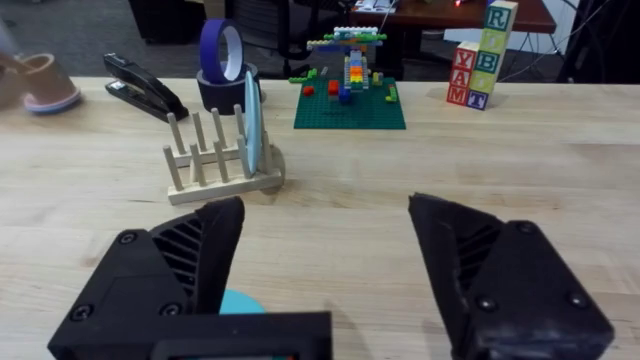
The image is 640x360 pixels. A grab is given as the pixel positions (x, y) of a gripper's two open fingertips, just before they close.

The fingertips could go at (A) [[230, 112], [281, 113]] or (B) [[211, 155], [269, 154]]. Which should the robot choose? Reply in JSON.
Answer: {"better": "A", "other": "misses"}

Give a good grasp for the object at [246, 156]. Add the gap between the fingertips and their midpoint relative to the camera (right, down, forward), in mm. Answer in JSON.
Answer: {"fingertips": [[241, 116], [269, 111]], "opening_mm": 30, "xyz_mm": [-71, -63, 378]}

